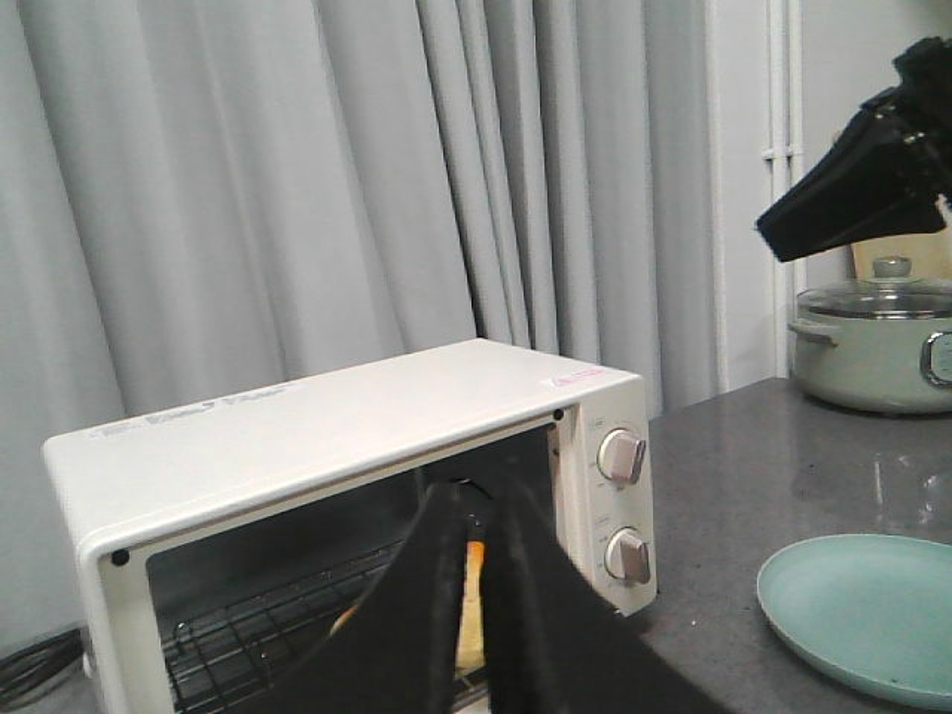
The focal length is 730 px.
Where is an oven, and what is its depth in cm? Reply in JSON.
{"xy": [232, 519], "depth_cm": 36.1}
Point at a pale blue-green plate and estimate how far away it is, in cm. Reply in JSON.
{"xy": [860, 603], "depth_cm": 54.8}
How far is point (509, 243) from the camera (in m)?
0.867
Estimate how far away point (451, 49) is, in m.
0.786
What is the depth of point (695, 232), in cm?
105.2
